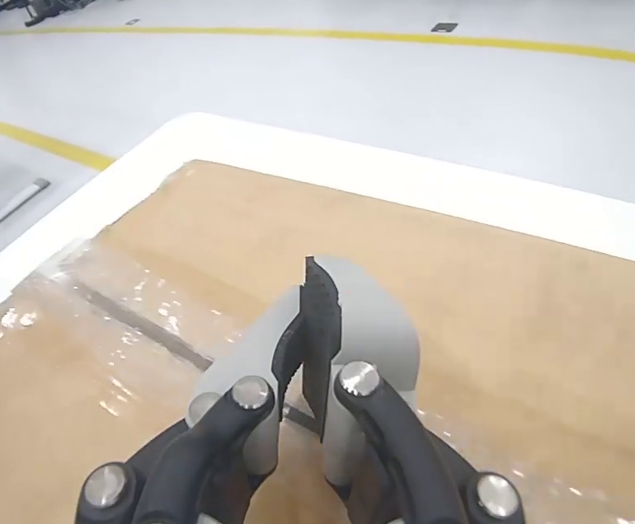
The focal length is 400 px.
From where the camera stands, is point <280, 231> or point <545, 446> closer? point <545, 446>
Camera-to-point <17, 84> range? In meters, please. Number only. 3.0
Does point <258, 348> sit beyond the 0.07m mark from the camera? yes
Am I right that point <105, 103> is closer to the camera than point <491, 102>, or not? no
What's the spatial distance between point <17, 84> and point <545, 446>? In meters, please. Number only. 4.0
Can you measure point <258, 348> to point <45, 68>? In meters, please. Number only. 4.0
Depth of point <45, 68> from the viewer? In meters, please. Number only. 3.1
